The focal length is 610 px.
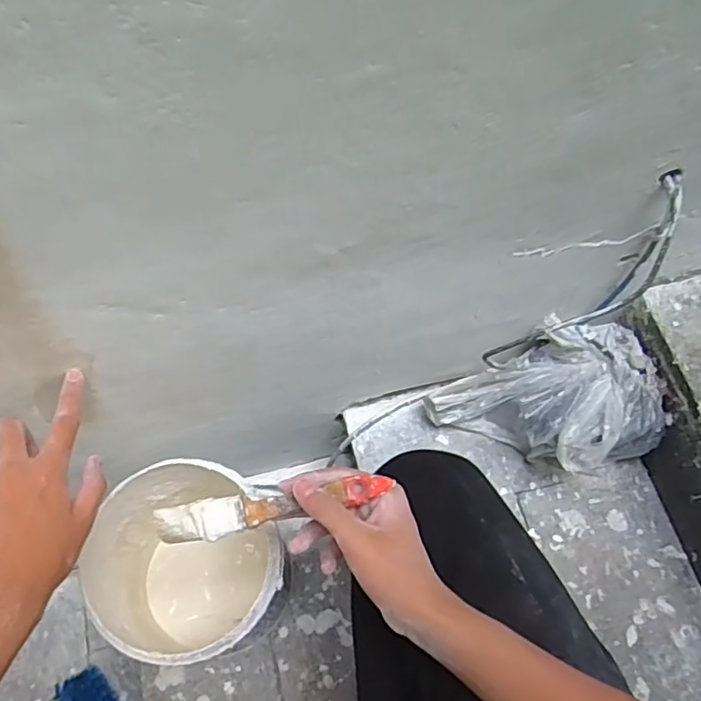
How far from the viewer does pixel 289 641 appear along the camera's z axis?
701mm

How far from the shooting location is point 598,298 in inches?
23.94

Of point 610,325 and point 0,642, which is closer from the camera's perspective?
point 0,642

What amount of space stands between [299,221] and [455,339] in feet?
0.831

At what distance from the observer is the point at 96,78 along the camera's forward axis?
0.962ft

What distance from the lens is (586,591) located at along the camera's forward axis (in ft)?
1.959

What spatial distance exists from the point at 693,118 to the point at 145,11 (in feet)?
1.145

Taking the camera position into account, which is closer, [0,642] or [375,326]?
[0,642]

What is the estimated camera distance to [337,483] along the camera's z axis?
16.83 inches

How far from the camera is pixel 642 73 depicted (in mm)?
371

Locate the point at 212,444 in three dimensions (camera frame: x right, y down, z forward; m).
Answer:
(-0.146, 0.100, 0.650)

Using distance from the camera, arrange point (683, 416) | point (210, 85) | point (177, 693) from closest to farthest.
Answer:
point (210, 85)
point (683, 416)
point (177, 693)

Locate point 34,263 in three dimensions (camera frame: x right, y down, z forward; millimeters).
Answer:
(-190, -52, 381)

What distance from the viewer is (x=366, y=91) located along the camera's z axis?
338mm

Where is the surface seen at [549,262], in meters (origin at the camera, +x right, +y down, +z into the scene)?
(0.173, -0.075, 0.536)

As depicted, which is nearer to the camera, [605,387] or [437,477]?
[437,477]

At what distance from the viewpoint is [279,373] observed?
574 mm

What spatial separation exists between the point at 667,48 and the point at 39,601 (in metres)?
0.500

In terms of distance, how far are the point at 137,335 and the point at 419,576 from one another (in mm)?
270

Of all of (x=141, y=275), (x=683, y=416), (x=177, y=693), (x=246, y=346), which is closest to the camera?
(x=141, y=275)

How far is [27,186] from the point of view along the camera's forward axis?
1.095ft

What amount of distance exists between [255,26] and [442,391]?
0.437 m

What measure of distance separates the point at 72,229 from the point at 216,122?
10.9 cm
